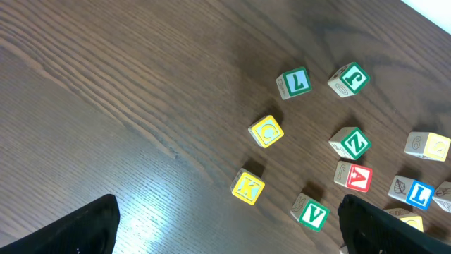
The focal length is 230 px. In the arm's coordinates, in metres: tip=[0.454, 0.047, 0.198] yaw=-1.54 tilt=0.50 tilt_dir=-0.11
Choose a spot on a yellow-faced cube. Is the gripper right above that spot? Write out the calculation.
Yellow-faced cube: at (265, 130)
Going straight down, the gripper lands at: (213, 159)
Error right in the image ~ 0.060 m
Error up in the image ~ 0.038 m
Image right, in the arm's axes = (cos(yaw), sin(yaw)) = (cos(-1.54), sin(-1.54)) = (0.031, -1.000)
Image up, in the arm's axes = (-sin(yaw), cos(yaw)) = (1.000, 0.031)
Move = error right * image right + error up * image up = 0.060 * (0.031, -1.000) + 0.038 * (1.000, 0.031) = (0.040, -0.059) m
Goal = tip + move = (0.454, 0.047) + (0.040, -0.059) = (0.494, -0.012) m
Length of the move = sqrt(0.040**2 + (-0.059)**2) = 0.071 m
Lined up (within 0.02 m)? 0.071 >= 0.02, so no
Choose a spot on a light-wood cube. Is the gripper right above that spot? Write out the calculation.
Light-wood cube: at (426, 144)
Going straight down, the gripper lands at: (213, 159)
Error right in the image ~ 0.263 m
Error up in the image ~ 0.022 m
Image right, in the arm's axes = (cos(yaw), sin(yaw)) = (cos(-1.54), sin(-1.54)) = (0.031, -1.000)
Image up, in the arm's axes = (-sin(yaw), cos(yaw)) = (1.000, 0.031)
Move = error right * image right + error up * image up = 0.263 * (0.031, -1.000) + 0.022 * (1.000, 0.031) = (0.030, -0.262) m
Goal = tip + move = (0.454, 0.047) + (0.030, -0.262) = (0.484, -0.215) m
Length of the move = sqrt(0.030**2 + (-0.262)**2) = 0.264 m
Lined up (within 0.02 m)? 0.264 >= 0.02, so no
